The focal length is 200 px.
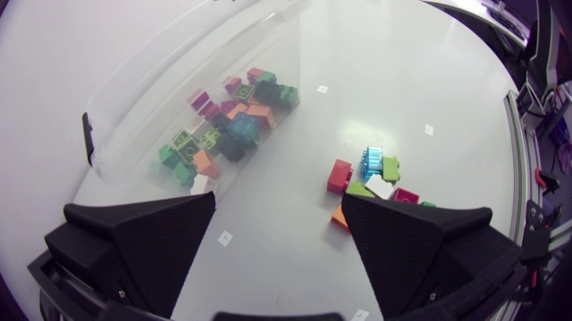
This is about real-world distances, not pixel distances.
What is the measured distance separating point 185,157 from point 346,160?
0.200m

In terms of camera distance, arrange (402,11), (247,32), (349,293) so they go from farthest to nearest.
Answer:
1. (402,11)
2. (349,293)
3. (247,32)

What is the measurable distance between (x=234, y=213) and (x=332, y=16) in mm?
560

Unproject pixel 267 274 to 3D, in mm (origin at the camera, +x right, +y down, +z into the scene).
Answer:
(-12, 154, 207)

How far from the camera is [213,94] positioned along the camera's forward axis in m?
0.166

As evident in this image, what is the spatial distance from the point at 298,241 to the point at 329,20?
54.2 cm

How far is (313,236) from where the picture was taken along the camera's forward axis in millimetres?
222

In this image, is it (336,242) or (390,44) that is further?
(390,44)

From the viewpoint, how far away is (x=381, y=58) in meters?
0.357

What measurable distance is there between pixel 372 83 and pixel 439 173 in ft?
0.636

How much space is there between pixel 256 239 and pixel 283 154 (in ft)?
0.402

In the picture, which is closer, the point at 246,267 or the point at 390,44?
the point at 246,267

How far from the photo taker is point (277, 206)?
0.250 meters

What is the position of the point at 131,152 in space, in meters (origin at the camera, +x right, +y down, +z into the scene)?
(-0.098, 0.005, 0.111)

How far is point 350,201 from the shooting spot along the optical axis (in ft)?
0.317

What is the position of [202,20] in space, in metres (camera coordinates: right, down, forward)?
(-0.123, -0.204, 0.269)

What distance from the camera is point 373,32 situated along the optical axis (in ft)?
1.353

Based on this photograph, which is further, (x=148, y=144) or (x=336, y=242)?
(x=336, y=242)

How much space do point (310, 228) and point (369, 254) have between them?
16.3 centimetres

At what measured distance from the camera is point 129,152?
4.32 inches

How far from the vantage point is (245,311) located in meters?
0.183

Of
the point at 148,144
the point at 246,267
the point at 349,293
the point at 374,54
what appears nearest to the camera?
the point at 148,144

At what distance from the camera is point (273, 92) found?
25.5 centimetres
